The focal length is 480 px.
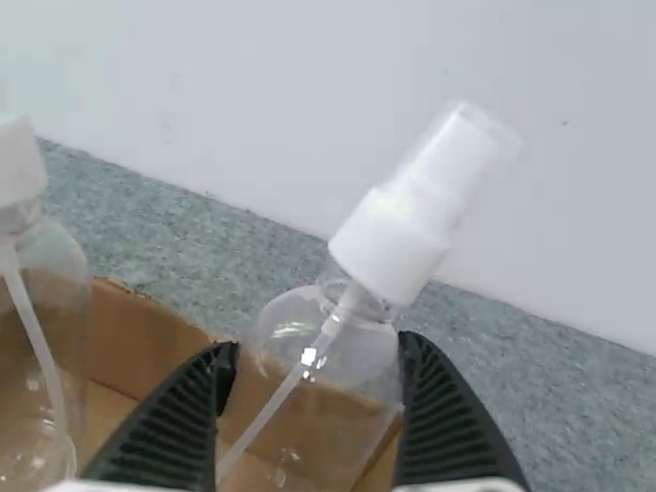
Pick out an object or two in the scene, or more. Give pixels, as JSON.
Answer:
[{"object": "box floor", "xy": [105, 411]}, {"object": "held bottle", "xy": [325, 346]}]

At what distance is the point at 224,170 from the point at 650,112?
0.24 m

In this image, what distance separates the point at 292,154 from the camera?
0.989ft

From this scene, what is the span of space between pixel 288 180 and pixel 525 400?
187 mm

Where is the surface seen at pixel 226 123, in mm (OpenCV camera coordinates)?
(-63, -76, 301)

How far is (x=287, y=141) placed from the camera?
298 mm

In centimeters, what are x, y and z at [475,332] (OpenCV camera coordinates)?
(8.8, 5.1, 28.6)

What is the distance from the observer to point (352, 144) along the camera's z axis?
291 millimetres

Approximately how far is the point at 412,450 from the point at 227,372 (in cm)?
4.5

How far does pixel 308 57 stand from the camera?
10.78 inches

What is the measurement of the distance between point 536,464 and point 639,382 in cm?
11.5

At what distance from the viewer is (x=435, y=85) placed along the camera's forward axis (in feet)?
0.88

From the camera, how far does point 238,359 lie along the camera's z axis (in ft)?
0.39

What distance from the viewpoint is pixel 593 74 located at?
0.816 ft

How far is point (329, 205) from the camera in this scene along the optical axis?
31.1 centimetres
